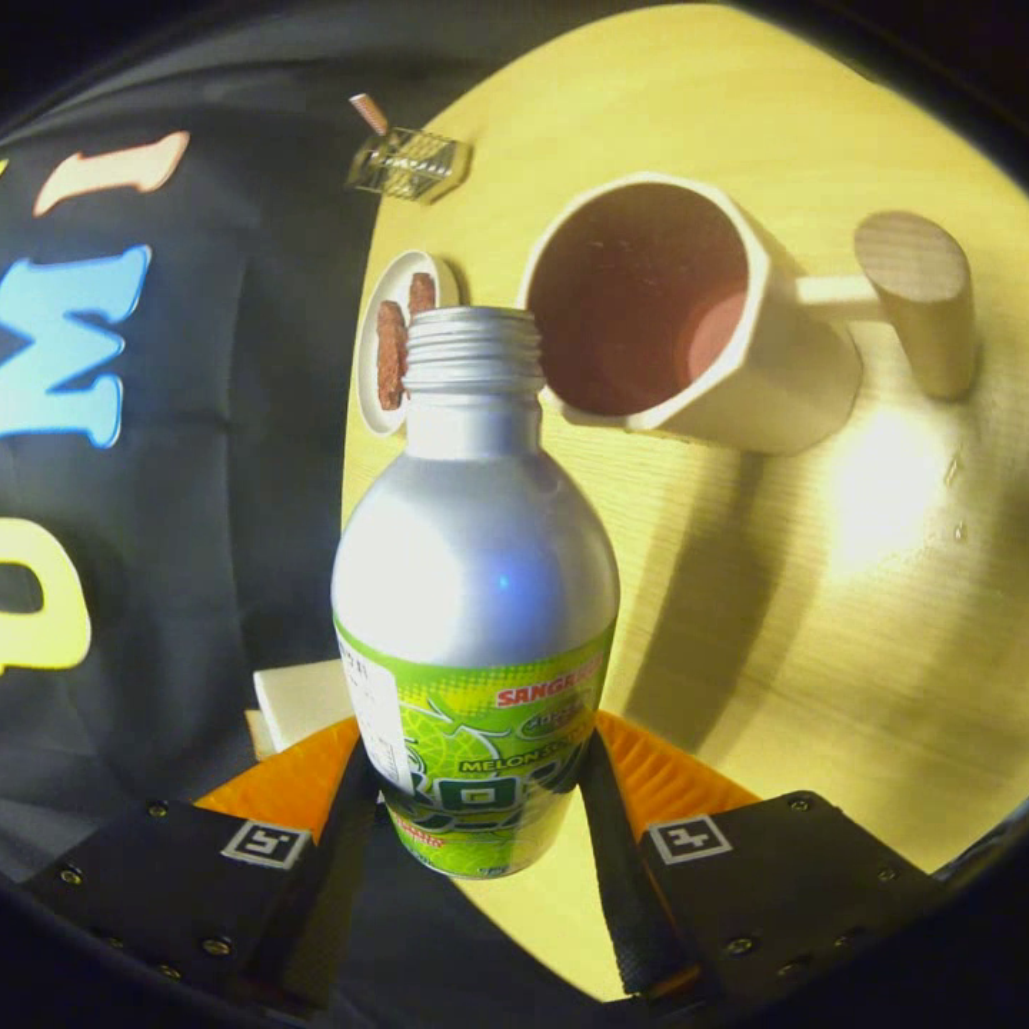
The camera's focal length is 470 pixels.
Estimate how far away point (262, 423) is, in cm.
61.0
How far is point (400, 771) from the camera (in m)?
0.099
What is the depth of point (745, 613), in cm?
18.6
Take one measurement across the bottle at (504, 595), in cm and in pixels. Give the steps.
Physical span: about 5.8 cm
Opposite edges: (333, 574), (617, 609)
Apparent span = sqrt((617 - 333)^2 + (609 - 574)^2) = 286 px
